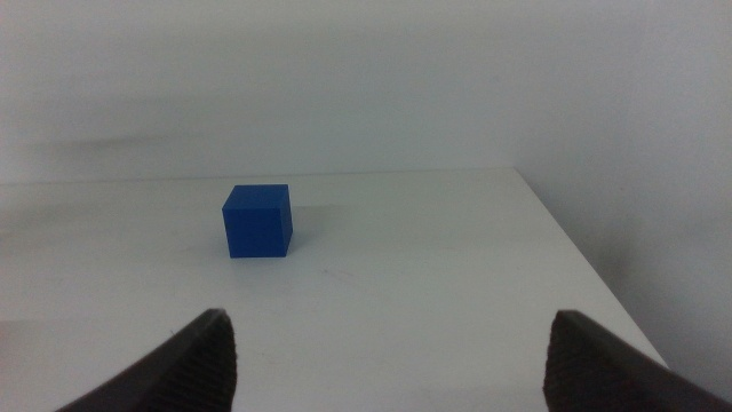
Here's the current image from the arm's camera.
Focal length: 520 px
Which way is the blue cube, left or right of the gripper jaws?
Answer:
Going by the photo, left.
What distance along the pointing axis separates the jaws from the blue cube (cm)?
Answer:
32.3 cm ahead.
